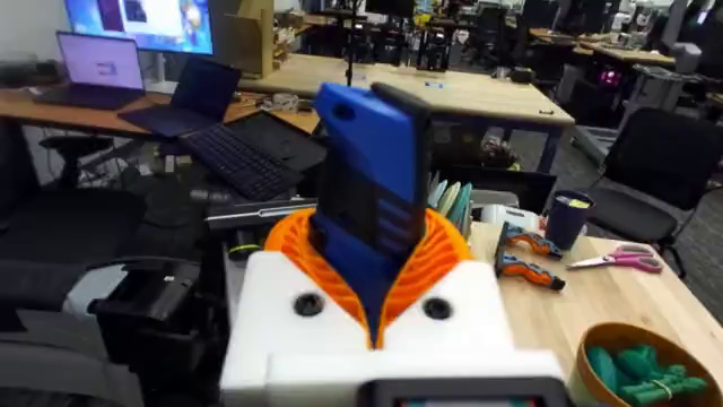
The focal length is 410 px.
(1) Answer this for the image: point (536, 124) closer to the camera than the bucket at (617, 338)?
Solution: No
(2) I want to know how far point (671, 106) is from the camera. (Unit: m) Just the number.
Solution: 3.335
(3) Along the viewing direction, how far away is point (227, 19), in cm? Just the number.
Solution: 207.9
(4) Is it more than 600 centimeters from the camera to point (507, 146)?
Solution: No
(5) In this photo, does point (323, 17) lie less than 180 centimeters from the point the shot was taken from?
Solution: No
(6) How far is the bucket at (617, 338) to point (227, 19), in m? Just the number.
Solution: 2.149
